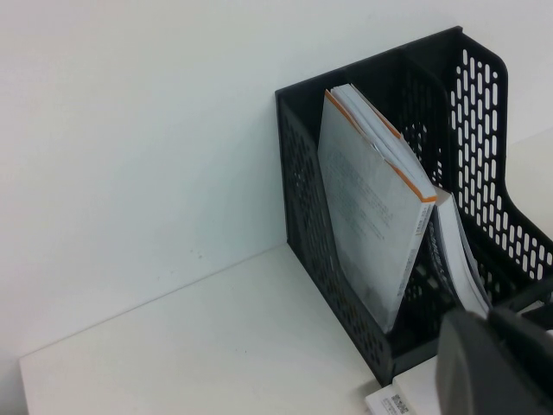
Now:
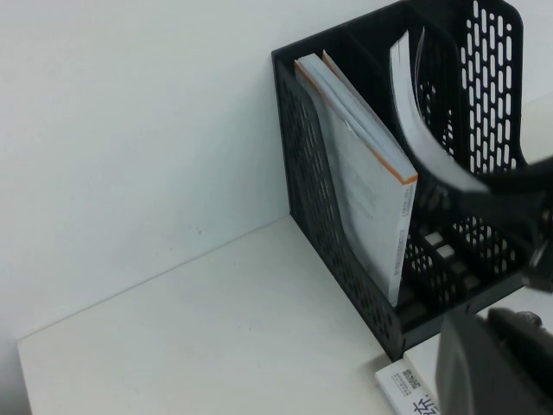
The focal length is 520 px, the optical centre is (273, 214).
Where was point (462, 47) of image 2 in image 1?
[452, 91]
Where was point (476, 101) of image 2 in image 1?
[464, 141]
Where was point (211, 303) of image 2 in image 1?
[208, 326]
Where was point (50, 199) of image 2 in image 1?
[61, 221]
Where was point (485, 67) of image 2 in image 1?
[473, 111]
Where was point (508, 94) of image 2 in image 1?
[494, 136]
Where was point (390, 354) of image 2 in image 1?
[380, 380]
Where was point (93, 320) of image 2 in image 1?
[93, 340]
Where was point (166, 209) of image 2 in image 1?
[169, 234]
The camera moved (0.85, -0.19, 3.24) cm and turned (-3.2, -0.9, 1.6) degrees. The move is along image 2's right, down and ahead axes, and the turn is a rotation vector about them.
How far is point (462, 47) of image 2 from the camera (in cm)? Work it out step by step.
In image 1: (452, 91)
Lens distortion: small
Without the rotation = (452, 91) rotated by (3.2, 0.9, -1.6) degrees = (460, 54)
Shift in y = 54 − 47 = 7 px, too small to triangulate
Estimated depth ≈ 62.8 cm
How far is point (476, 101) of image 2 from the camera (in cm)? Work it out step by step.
In image 1: (464, 141)
Lens distortion: small
Without the rotation = (464, 141) rotated by (3.2, 0.9, -1.6) degrees = (473, 105)
Shift in y = 105 − 101 = 4 px, too small to triangulate
Estimated depth ≈ 64.4 cm
